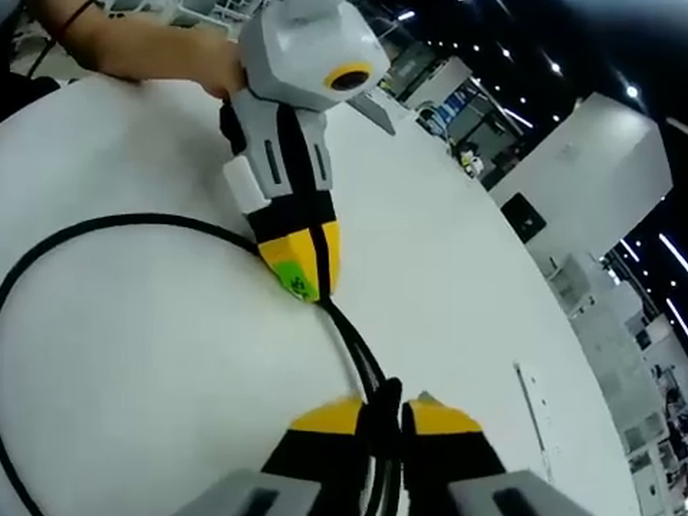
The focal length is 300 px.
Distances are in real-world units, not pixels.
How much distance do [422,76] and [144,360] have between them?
263.53 inches

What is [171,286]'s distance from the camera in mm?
141

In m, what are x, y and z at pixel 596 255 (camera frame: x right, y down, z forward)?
(2.669, -0.021, 2.397)

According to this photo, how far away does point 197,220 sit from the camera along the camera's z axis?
0.570 feet

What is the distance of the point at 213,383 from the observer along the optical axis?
0.124 m

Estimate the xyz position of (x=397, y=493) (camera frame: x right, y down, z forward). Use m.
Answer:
(0.024, 0.127, 0.124)

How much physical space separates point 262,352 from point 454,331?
20.9cm

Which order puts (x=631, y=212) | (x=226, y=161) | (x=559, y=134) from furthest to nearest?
(x=559, y=134) → (x=631, y=212) → (x=226, y=161)

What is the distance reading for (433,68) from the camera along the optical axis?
5.186 metres

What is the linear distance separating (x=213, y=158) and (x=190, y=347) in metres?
0.164

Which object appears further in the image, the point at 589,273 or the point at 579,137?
the point at 579,137

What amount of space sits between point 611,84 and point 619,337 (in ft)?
11.115

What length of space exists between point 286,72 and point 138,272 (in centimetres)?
12.8

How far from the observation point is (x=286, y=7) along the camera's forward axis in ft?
0.400

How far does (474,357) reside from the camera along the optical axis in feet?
0.909

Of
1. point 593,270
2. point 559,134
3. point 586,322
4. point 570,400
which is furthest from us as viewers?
point 559,134

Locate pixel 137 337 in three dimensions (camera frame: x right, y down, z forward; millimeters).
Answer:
(-96, 36, 112)

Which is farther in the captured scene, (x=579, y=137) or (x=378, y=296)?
(x=579, y=137)

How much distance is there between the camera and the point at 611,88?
2.049 meters

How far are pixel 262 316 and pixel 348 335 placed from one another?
0.188ft

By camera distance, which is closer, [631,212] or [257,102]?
[257,102]

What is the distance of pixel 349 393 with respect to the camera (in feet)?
0.547

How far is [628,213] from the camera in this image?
2083 millimetres
